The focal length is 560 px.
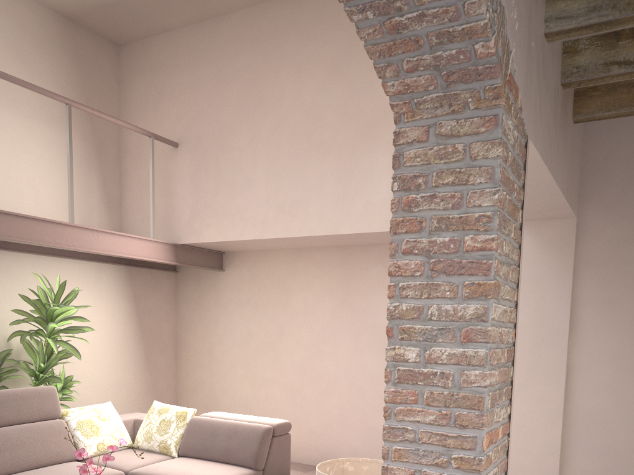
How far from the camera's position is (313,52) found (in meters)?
5.32

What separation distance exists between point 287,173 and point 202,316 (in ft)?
7.01

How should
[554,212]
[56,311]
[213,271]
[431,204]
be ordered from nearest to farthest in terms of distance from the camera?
[431,204] < [554,212] < [56,311] < [213,271]

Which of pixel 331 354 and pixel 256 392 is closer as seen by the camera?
pixel 331 354

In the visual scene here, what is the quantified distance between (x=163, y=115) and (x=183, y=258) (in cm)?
140

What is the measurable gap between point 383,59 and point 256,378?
14.9 feet

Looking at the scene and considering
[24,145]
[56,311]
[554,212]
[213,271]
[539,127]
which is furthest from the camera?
[213,271]

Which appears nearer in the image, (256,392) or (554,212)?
(554,212)

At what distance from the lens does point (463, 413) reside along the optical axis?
6.28ft

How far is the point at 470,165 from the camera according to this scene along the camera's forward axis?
6.75ft

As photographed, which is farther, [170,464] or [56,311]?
[56,311]

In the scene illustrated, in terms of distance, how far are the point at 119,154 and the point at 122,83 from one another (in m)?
0.71

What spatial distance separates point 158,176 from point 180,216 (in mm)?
496

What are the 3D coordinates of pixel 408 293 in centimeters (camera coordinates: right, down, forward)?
(34, 20, 209)

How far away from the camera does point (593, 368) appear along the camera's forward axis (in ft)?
12.4

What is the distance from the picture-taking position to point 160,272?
6586mm

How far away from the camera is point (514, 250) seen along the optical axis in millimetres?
2215

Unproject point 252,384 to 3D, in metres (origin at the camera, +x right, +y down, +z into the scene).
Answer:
(-0.72, 1.58, 6.03)

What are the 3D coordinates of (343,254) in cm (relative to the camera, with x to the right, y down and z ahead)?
(26, 17, 568)

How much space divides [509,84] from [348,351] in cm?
379

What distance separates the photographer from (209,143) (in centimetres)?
581

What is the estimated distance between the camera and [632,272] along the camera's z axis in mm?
3771

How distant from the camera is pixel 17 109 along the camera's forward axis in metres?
5.49
